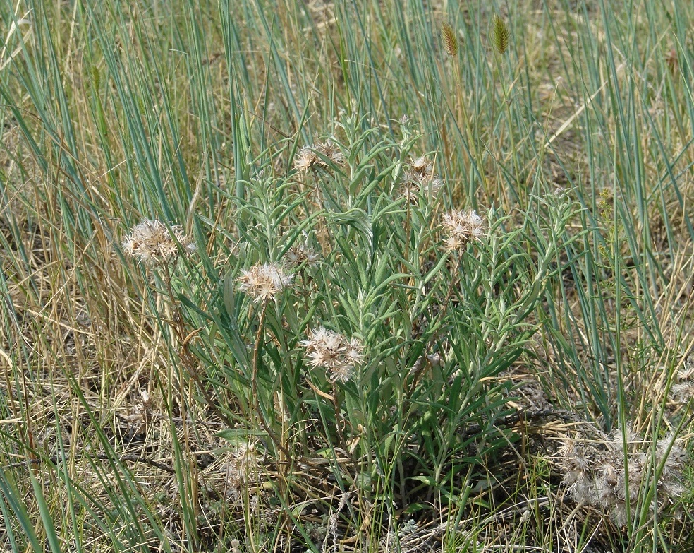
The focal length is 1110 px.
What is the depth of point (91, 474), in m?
0.833
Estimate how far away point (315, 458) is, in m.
0.800
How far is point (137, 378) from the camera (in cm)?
96.5
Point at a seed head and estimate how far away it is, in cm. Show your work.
Location: (157, 242)
Edge pixels: (122, 242), (194, 242)
Size in the image = 194 − 122 = 72 px
Actual size ≈ 4.5 cm
Depth = focal length × actual size / size in the image = 1110 × 4.5 / 72 = 69.4 cm
